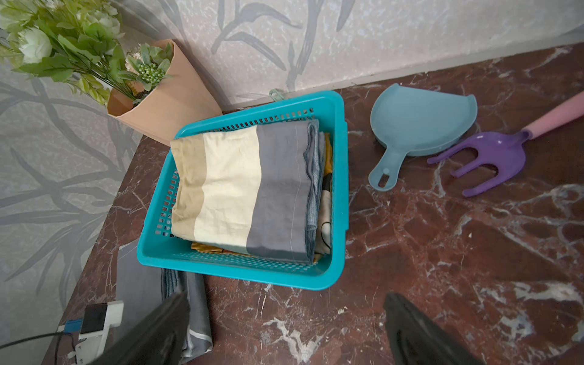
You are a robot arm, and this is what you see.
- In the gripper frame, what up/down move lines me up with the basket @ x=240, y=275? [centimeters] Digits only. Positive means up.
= -12.8
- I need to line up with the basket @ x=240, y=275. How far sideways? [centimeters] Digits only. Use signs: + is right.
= -6.1
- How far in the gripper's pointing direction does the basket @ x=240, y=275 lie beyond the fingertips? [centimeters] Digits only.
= 12.3
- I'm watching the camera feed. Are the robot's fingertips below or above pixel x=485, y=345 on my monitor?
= above
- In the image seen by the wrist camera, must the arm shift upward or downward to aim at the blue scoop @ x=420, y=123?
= up
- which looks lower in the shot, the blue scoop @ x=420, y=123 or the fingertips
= the fingertips
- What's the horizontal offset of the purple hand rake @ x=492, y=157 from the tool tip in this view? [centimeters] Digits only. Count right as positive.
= 28.5
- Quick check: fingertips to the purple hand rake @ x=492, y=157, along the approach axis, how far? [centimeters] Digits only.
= 21.0
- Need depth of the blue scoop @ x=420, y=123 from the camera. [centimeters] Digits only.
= 34.7
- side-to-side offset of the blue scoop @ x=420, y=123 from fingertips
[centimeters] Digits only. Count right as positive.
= 22.4
